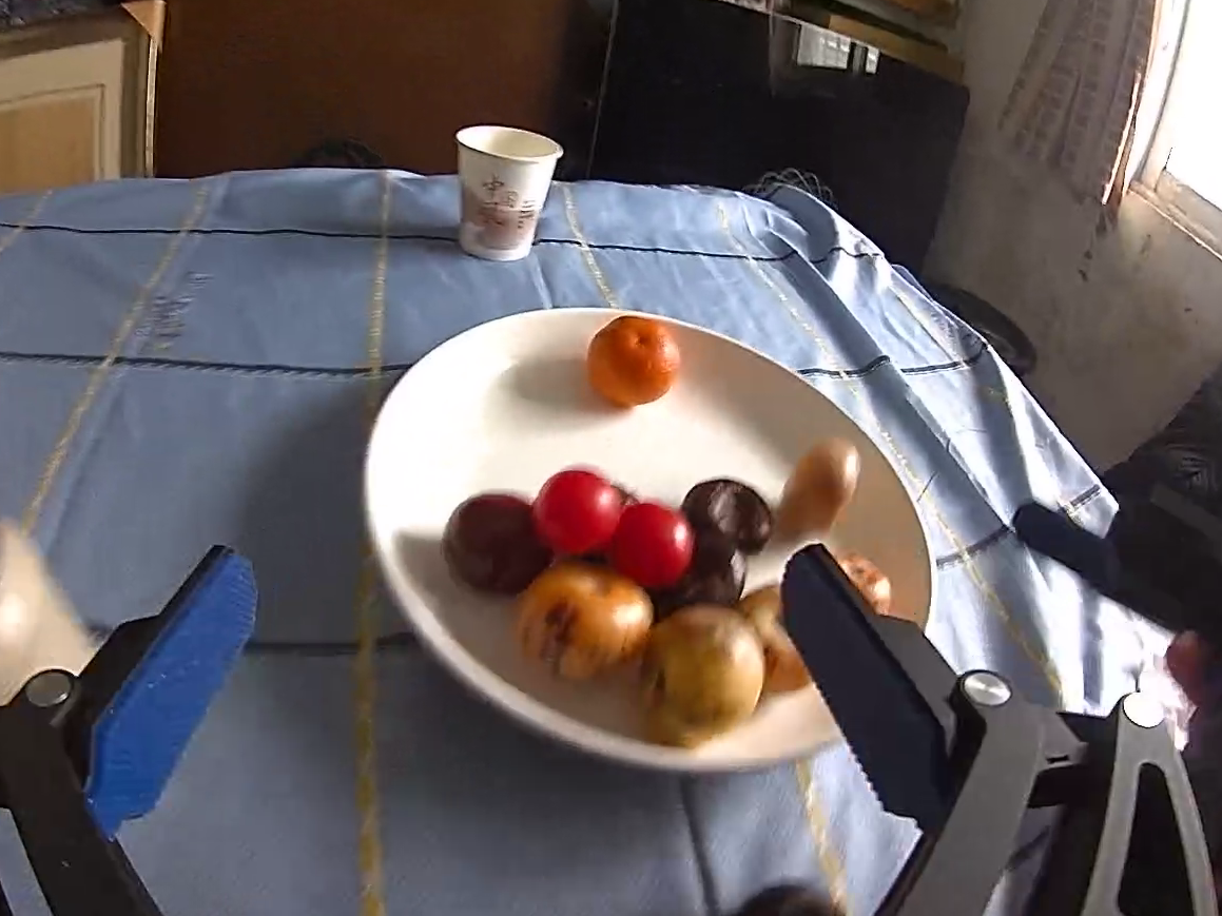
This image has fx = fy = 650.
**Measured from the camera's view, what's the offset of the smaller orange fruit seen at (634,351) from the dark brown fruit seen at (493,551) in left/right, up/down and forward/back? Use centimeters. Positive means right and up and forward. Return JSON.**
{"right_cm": 6.7, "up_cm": 7.3, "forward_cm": 10.0}

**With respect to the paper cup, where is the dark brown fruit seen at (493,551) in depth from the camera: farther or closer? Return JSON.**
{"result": "closer"}

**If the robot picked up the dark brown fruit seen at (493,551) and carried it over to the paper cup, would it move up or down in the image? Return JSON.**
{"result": "up"}

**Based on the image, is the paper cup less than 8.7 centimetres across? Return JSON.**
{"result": true}

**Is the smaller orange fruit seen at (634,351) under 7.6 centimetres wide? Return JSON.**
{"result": true}

